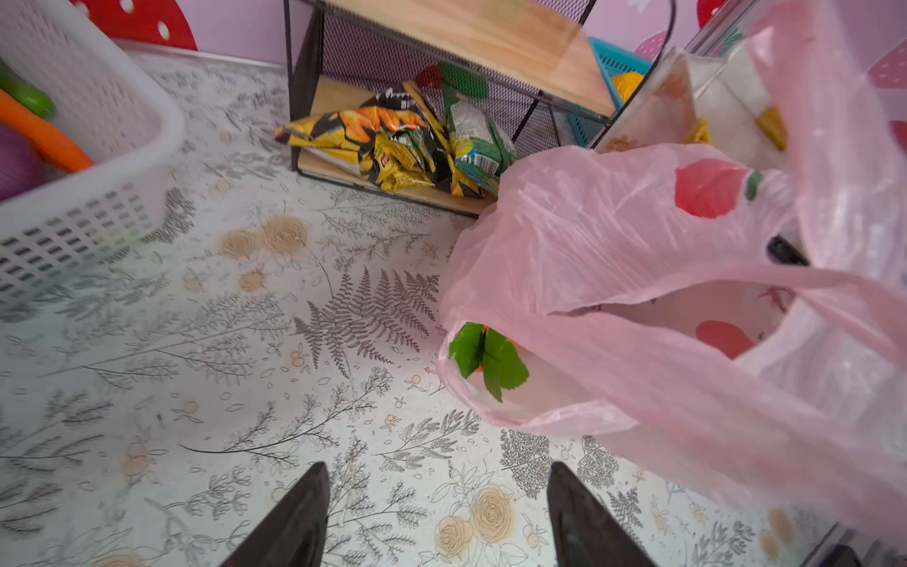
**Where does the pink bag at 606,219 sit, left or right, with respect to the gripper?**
right

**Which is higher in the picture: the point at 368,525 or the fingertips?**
the fingertips

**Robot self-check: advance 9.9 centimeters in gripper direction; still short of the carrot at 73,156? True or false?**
true

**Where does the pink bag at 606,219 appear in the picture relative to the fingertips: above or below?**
above

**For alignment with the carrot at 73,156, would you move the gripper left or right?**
left

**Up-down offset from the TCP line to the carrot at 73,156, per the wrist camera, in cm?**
up 6.9

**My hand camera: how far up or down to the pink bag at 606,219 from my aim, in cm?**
up 4.1

